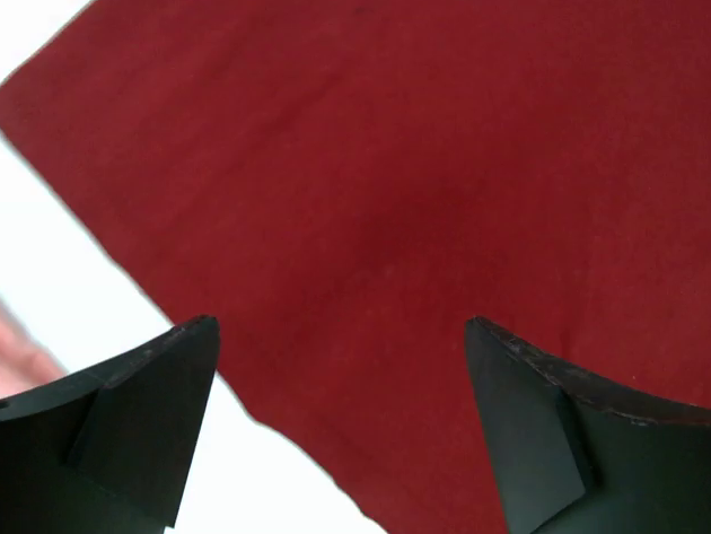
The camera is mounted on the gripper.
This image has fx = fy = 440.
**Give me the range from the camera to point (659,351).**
about 270 mm

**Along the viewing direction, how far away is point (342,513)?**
about 285 mm

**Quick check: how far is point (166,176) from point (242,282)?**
about 82 mm

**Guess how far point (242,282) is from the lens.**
about 280 mm

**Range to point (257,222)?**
about 277 mm

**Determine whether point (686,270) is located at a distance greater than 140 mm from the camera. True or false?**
true

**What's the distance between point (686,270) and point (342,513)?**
about 266 mm

